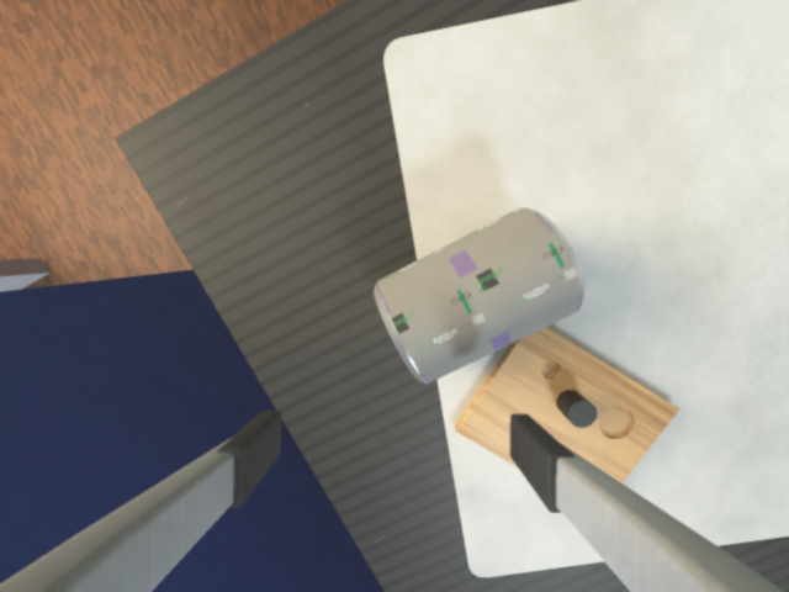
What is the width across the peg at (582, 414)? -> 0.8 inches
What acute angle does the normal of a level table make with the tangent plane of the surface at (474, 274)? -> 61 deg
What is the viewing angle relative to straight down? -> 8 deg
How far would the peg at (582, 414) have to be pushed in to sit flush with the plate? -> 0.8 inches
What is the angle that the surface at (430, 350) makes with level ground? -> 14 deg
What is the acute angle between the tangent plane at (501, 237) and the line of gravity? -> 39 deg
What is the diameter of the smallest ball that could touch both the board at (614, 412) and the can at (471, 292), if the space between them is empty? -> 0.5 inches
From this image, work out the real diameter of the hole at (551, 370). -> 0.6 inches
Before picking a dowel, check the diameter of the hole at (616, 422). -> 1.1 inches
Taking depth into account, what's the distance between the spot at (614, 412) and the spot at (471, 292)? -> 6.9 inches
